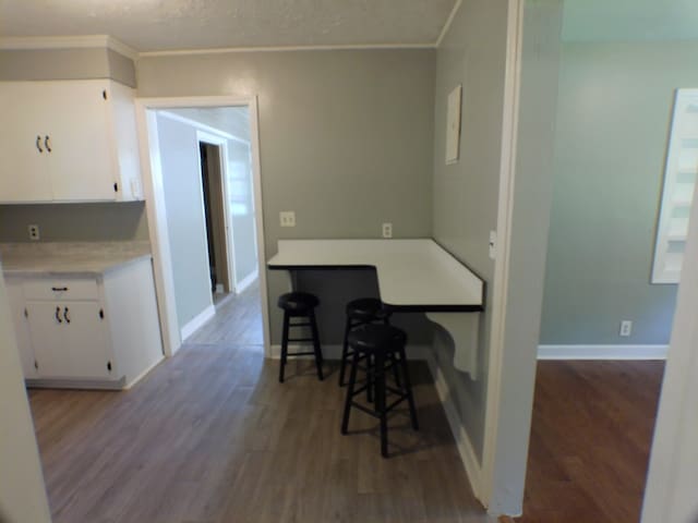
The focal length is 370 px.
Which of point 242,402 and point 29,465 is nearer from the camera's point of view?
point 29,465

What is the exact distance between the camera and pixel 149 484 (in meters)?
1.81

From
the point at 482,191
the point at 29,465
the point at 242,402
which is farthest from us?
the point at 242,402

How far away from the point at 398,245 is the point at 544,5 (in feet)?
6.06

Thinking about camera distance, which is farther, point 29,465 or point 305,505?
point 305,505

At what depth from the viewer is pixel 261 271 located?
3.00m

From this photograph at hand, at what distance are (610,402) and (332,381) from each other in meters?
1.84

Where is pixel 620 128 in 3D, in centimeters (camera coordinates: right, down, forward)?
(190, -94, 260)

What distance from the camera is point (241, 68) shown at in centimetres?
272

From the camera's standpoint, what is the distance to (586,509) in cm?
163

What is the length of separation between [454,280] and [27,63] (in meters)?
3.10

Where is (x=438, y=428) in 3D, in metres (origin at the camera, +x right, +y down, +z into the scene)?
(0.53, 0.99, 2.18)

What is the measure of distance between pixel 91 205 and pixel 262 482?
2.49 meters

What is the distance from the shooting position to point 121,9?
2047mm

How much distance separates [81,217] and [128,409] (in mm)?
1577

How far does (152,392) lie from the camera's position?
8.58ft

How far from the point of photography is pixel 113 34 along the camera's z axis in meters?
2.39

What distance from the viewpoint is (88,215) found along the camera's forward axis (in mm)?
2943

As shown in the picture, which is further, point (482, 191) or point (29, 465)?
point (482, 191)

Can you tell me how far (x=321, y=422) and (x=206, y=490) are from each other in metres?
0.72

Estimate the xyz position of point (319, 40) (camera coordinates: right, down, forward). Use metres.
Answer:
(-0.21, -1.53, 2.57)

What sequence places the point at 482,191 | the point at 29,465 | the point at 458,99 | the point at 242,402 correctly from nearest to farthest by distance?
the point at 29,465 < the point at 482,191 < the point at 458,99 < the point at 242,402

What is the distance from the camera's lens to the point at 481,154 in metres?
1.65
